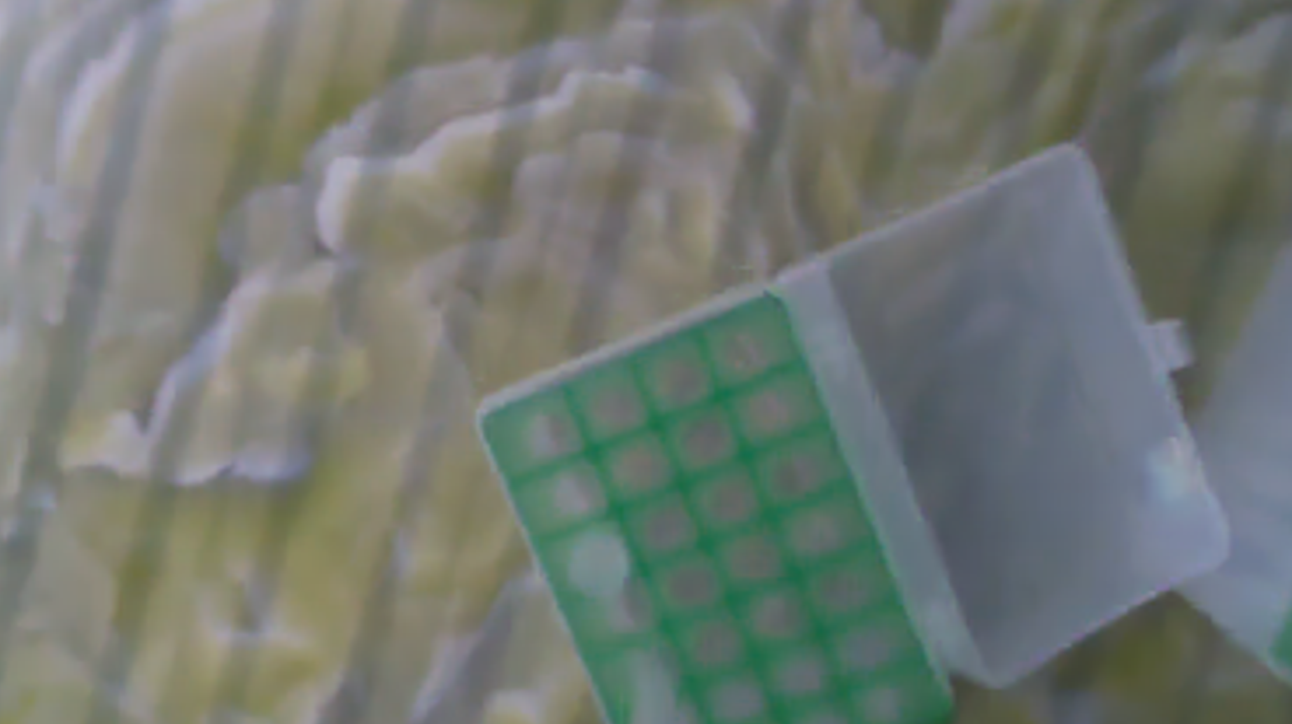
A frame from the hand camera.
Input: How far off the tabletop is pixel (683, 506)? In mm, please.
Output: Approx. 136 mm.
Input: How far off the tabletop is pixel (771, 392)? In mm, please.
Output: Approx. 135 mm.
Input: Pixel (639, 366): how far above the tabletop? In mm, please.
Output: Approx. 135 mm.
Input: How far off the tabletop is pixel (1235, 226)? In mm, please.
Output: Approx. 0 mm.
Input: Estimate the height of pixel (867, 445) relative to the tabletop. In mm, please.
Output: Approx. 132 mm.
